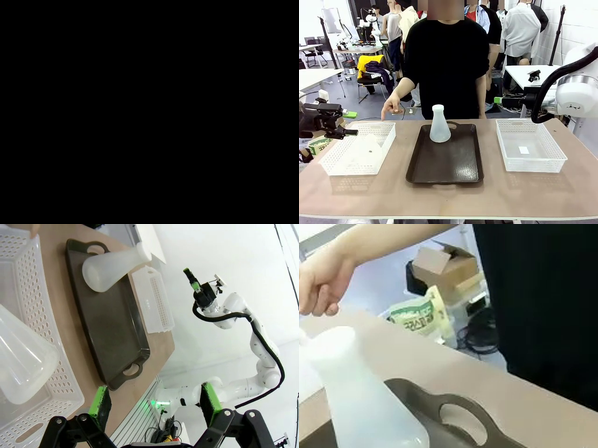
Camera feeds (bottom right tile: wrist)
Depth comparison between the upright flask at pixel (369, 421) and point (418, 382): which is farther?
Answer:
point (418, 382)
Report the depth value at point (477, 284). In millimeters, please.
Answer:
about 2308 mm
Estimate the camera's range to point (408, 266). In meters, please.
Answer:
about 2.455 m
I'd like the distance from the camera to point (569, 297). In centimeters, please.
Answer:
about 44.9 cm
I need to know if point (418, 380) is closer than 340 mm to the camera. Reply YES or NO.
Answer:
NO
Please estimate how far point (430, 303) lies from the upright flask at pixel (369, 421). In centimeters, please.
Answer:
about 168.3 cm
